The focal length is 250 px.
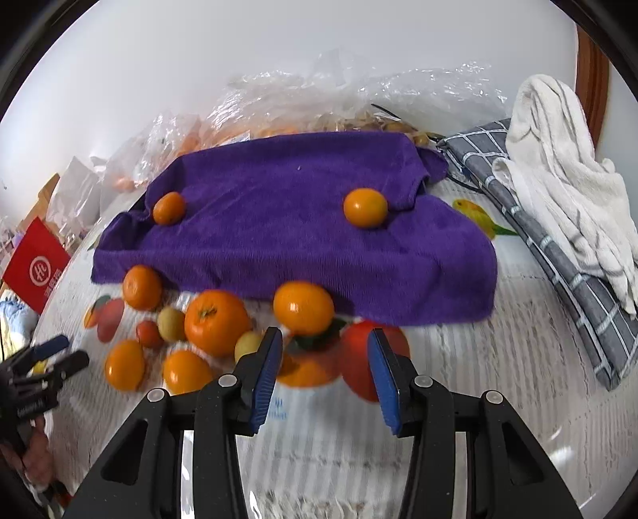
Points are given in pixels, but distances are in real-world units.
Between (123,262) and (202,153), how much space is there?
204 mm

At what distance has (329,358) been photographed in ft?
0.45

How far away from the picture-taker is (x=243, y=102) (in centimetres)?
29.4

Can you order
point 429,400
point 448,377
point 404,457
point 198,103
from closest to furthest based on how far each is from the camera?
1. point 429,400
2. point 404,457
3. point 448,377
4. point 198,103

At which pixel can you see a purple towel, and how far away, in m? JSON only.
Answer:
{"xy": [295, 239], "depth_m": 0.198}

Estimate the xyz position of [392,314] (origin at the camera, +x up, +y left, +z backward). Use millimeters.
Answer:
(-26, -42, -142)

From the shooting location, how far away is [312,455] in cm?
10.3

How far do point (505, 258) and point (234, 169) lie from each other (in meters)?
0.33

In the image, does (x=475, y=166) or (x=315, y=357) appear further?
(x=475, y=166)

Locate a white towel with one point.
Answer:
[558,179]

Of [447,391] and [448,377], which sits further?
[448,377]

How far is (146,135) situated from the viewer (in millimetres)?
311

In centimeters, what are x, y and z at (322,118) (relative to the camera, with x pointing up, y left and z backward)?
(20.5, 0.1, -28.6)

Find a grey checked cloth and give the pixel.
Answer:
(577, 288)

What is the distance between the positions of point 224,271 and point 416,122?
12.35 inches

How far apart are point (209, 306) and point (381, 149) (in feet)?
0.81

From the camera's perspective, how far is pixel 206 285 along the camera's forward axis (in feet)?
0.56

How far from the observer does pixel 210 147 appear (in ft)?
1.03

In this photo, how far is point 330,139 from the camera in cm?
26.7

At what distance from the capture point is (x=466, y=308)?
5.33 inches
